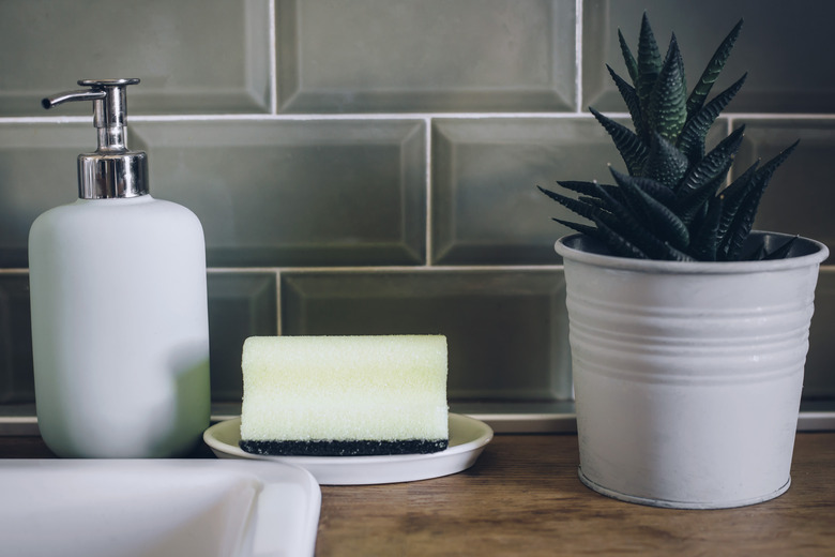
Question: From this vantage point, how far off is the white metal pot? A rough figure will do. Reply in plain English.
Answer: The depth is 543 mm.

Question: From this vantage point, how far off is the soap dispenser? A rough figure will do. Reply in plain English.
Answer: The depth is 578 mm.

Question: From this vantage point, how far off is the white ceramic dish @ (368, 465)? A rough figure will do. Reply in plain English.
Answer: The depth is 575 mm.

Question: From this vantage point, how far off is the pump nozzle? A rough figure will do. Reply in plain English.
Answer: The depth is 590 mm.

Question: From this vantage point, how far off is the yellow sponge @ (344, 395)? A rough figure will do. Reply in plain English.
Answer: The depth is 573 mm.

Question: From this vantage point, how far off is pixel (641, 343)? A rough figure will do. Reply in plain English.
Answer: The depth is 547 mm.

Question: What's the distance from my viewpoint to pixel (367, 113)? A rough figure will do. Reply in plain English.
Answer: Pixel (367, 113) sits about 667 mm away.

